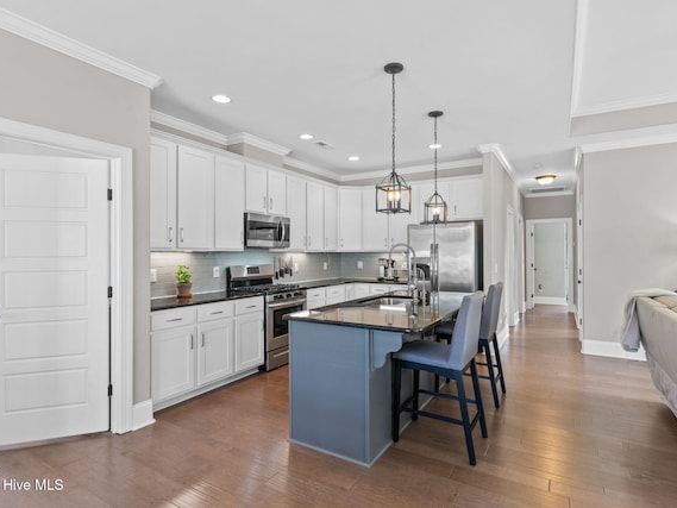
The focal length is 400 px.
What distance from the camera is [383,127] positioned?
4300mm

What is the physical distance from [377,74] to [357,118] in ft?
3.27

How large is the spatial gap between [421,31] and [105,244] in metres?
2.57

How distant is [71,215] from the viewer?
277cm

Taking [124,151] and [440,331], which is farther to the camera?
[440,331]

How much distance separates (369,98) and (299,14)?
4.26 feet

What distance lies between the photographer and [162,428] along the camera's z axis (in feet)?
9.71

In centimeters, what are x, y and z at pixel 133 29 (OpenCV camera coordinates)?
(-125, -137, 243)

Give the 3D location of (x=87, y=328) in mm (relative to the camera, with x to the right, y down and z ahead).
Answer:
(-1780, 531, 2819)

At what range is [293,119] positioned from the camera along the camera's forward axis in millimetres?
4036

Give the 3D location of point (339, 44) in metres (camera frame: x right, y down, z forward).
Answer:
(0.01, -1.36, 2.60)

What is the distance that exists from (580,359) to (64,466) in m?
5.17

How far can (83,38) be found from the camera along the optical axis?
2.53 m

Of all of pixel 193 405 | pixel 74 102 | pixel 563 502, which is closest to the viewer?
pixel 563 502

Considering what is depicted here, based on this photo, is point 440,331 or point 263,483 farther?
point 440,331

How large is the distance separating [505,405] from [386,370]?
4.68 feet

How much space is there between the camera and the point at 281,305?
4491 mm

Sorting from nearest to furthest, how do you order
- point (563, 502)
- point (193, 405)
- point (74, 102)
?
point (563, 502) < point (74, 102) < point (193, 405)

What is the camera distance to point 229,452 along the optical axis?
2618mm

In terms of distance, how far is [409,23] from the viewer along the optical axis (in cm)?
236

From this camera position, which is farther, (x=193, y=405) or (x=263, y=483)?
(x=193, y=405)

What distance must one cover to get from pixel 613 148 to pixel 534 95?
2135 mm

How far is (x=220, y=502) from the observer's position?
2.10 m
